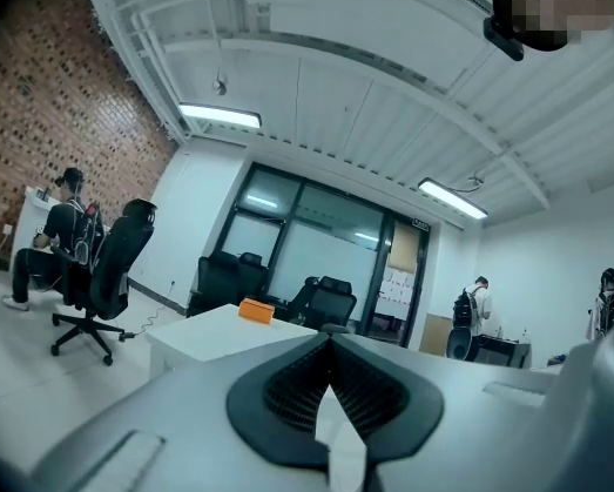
Can you tell how far the spot at x=373, y=213 is from the camera in metres?
=> It's 2.98 m away.
Work out how far the spot at x=436, y=314 is from the camera's viewpoint. (in metres)
=> About 2.33 m from the camera.
I need to know which of the spot at x=481, y=167 and the spot at x=227, y=248 is farther from the camera.
=> The more distant is the spot at x=227, y=248.
How far from the camera would you say the spot at x=250, y=101 is in metres?
=> It's about 1.96 m away.
